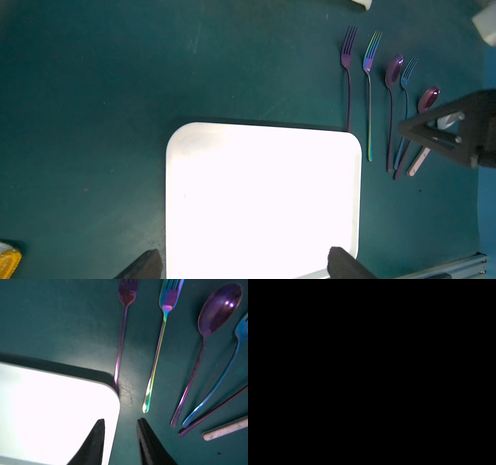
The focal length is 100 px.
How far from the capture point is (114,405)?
17.4 centimetres

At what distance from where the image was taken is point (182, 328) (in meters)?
0.150

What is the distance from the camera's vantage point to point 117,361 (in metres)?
0.160

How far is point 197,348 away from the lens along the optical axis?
0.523ft

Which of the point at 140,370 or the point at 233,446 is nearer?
the point at 140,370

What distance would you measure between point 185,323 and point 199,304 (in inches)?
1.00

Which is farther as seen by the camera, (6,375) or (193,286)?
(6,375)

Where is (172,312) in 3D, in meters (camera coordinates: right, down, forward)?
(0.065, -0.075, 0.143)

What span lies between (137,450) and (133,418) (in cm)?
7.6

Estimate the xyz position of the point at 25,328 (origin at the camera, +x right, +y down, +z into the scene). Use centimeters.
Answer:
(-14.2, -5.8, 14.0)

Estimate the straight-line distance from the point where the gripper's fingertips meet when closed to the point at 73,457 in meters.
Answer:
0.044

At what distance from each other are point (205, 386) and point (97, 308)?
7.92 inches

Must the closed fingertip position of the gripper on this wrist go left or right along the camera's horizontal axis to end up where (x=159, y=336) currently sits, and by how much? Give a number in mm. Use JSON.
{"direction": "right", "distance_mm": 50}

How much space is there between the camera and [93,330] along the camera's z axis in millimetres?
145

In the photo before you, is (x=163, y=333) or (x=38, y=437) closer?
(x=163, y=333)

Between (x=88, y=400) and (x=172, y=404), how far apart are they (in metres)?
0.145

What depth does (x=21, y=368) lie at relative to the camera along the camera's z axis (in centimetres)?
15.2

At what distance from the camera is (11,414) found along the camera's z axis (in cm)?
18.2

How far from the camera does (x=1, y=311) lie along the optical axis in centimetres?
13.2

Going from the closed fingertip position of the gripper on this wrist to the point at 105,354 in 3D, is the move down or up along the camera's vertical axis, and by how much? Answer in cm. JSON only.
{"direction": "up", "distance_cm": 7.3}

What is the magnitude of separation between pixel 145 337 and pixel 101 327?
64mm

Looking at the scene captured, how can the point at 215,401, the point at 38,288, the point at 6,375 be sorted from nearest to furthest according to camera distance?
the point at 38,288 < the point at 6,375 < the point at 215,401

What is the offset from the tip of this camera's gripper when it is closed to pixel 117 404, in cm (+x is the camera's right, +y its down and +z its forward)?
(-1.1, 0.1, 7.6)

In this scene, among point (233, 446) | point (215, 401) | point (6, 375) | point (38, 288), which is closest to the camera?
point (38, 288)

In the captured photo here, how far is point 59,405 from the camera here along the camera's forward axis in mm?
179

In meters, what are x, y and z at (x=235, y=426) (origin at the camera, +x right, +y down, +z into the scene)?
(0.195, 0.089, 0.196)

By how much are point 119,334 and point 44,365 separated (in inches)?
4.99
